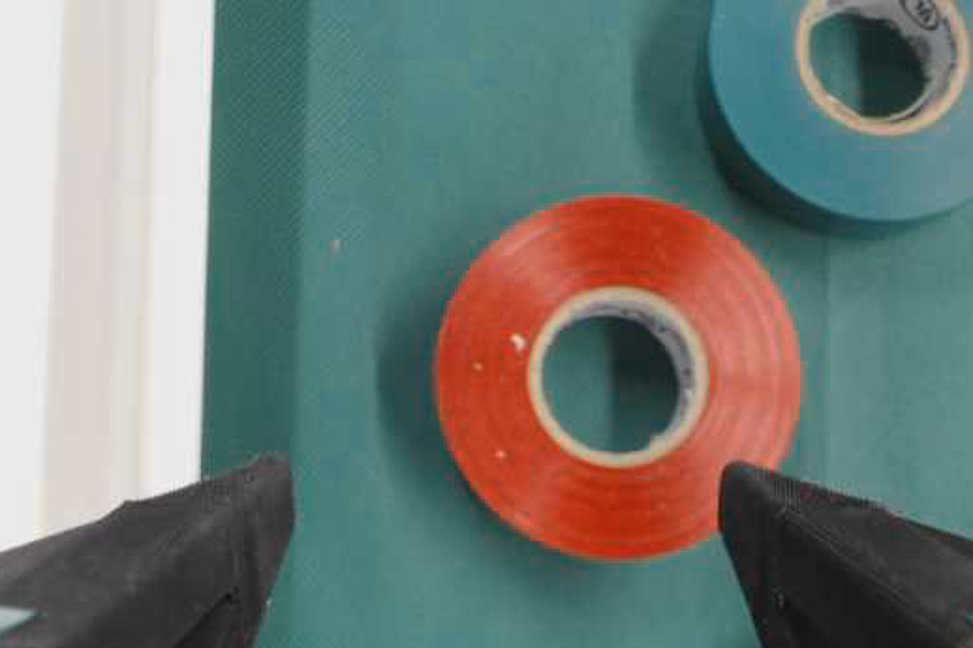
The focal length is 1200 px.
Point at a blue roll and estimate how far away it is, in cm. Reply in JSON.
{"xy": [827, 164], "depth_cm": 24.8}
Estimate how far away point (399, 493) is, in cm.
25.6
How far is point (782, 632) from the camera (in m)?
0.142
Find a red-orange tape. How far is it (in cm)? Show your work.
Pixel: (635, 258)
Edge pixels: (491, 505), (739, 244)
Size in pixels = √((739 - 491)² + (505 - 244)²) = 360 px
Physical size ≈ 7.4 cm
Distance = focal length · physical size / size in pixels = 1200 · 7.4 / 360 = 24.7 cm
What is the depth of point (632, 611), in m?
0.256
